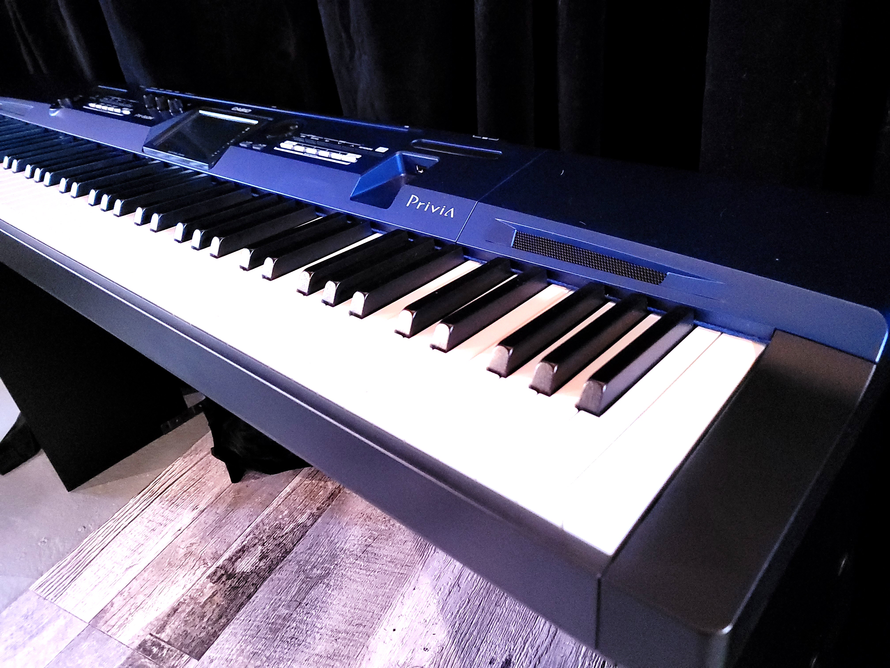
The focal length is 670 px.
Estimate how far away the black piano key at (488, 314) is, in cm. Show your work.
Opposite edges: (430, 345), (546, 272)
Physical size ≈ 8.2 cm
Size in the image = √((546 − 430)² + (345 − 272)²) = 137 px
Distance from the camera = focal length × physical size / size in the image = 670 × 8.2 / 137 = 40.1 cm
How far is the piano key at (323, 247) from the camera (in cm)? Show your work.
Opposite edges: (262, 272), (369, 224)
Physical size ≈ 8.7 cm
Size in the image = √((369 − 262)² + (272 − 224)²) = 117 px
Distance from the camera = focal length × physical size / size in the image = 670 × 8.7 / 117 = 49.8 cm
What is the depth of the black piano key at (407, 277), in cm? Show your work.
Opposite edges: (349, 310), (463, 252)
Physical size ≈ 8.4 cm
Size in the image = √((463 − 349)² + (310 − 252)²) = 128 px
Distance from the camera = focal length × physical size / size in the image = 670 × 8.4 / 128 = 44.0 cm
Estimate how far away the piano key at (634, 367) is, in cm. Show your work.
Opposite edges: (579, 409), (690, 308)
Physical size ≈ 7.6 cm
Size in the image = √((690 − 579)² + (409 − 308)²) = 150 px
Distance from the camera = focal length × physical size / size in the image = 670 × 7.6 / 150 = 33.9 cm
